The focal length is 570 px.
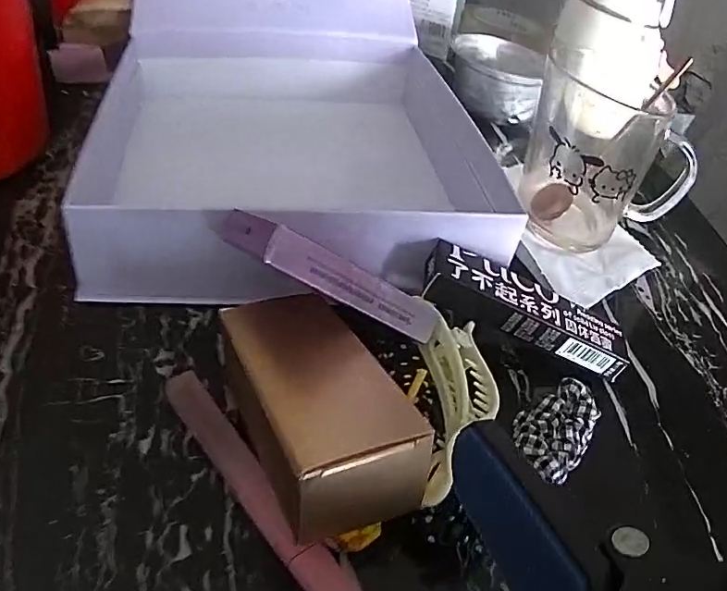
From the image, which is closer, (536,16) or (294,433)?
(294,433)

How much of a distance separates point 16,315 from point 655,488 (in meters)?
0.326

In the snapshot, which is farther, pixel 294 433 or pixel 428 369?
pixel 428 369

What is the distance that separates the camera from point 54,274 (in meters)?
0.265

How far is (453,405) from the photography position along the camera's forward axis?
227mm

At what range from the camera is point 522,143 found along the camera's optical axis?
0.447 meters

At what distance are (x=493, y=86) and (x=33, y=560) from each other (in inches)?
17.02

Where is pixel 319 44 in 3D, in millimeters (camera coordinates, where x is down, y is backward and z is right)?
(-189, -402, -27)

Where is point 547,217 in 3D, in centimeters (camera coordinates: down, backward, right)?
(-4.5, -33.8, 11.6)

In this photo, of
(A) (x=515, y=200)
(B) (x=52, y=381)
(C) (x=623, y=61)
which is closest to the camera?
(B) (x=52, y=381)

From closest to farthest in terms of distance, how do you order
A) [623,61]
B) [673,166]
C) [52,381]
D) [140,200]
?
[52,381] < [140,200] < [623,61] < [673,166]

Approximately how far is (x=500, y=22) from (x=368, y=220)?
43.6 cm

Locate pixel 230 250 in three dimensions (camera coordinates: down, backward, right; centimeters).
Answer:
(-2.0, -25.1, -6.0)

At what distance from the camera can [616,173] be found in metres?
0.299

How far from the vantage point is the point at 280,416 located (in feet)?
0.563

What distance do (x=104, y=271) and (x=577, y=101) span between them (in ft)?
0.855

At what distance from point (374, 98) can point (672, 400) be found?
1.023 feet

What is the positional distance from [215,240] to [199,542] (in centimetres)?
12.9

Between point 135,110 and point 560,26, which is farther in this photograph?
point 560,26

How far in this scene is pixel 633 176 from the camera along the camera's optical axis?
302mm

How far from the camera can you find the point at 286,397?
180mm

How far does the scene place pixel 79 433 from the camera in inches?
8.22

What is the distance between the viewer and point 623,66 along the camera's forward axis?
1.332ft
